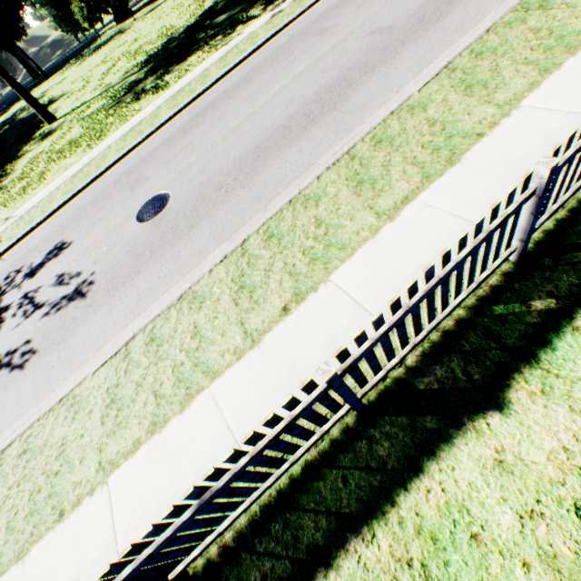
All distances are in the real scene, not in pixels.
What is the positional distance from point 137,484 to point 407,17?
38.7 ft

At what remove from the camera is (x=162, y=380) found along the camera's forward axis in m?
4.37

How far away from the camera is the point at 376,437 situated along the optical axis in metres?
2.99

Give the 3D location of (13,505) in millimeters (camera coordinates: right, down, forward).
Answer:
(-4046, 3132, 4238)

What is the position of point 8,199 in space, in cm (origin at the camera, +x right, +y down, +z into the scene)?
(-1441, -466, 1485)

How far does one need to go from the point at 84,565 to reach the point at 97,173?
11.8 meters

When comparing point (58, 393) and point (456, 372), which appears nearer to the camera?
point (456, 372)

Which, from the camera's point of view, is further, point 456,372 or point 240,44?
point 240,44

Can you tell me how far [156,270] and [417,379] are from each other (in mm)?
5386

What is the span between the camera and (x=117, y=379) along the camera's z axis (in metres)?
4.77

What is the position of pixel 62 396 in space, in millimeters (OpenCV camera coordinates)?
(-3994, 1850, 5082)

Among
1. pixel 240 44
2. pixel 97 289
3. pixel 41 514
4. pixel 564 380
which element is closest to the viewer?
pixel 564 380

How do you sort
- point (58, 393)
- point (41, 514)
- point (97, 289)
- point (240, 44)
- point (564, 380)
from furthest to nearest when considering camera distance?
1. point (240, 44)
2. point (97, 289)
3. point (58, 393)
4. point (41, 514)
5. point (564, 380)

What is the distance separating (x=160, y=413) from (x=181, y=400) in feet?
1.17

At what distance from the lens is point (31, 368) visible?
6.11 meters

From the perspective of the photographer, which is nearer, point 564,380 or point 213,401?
point 564,380

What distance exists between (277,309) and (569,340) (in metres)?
3.21

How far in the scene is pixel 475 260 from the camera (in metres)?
2.81

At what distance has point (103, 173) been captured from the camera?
1102 centimetres

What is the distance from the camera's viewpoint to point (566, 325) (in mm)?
2850

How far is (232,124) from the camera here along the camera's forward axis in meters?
8.66

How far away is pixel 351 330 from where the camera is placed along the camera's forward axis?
11.8 feet

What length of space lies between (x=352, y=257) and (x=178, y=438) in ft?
11.1
